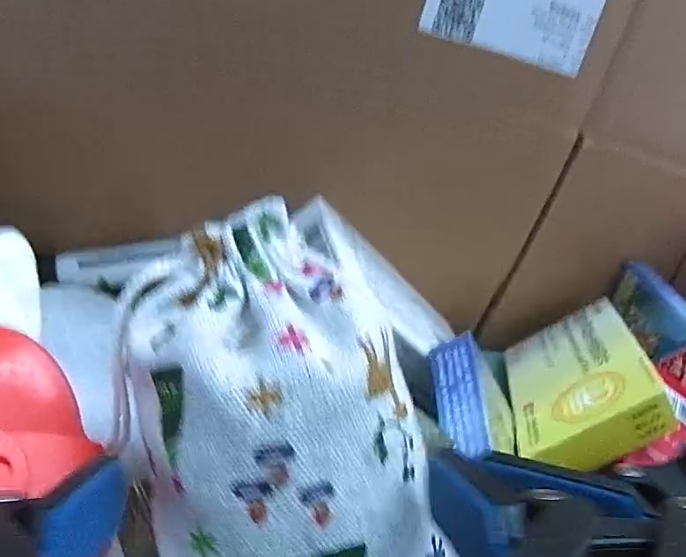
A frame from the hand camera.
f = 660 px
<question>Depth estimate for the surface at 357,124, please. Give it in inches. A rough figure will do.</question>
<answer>10 inches</answer>
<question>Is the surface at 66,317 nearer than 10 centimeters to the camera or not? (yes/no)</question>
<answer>No</answer>
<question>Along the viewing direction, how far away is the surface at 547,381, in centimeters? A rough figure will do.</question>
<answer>30 centimeters</answer>
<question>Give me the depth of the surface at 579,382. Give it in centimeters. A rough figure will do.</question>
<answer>28 centimeters</answer>
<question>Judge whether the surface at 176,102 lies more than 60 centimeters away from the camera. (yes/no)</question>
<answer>No</answer>
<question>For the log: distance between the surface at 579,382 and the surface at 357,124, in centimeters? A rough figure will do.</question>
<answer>15 centimeters</answer>
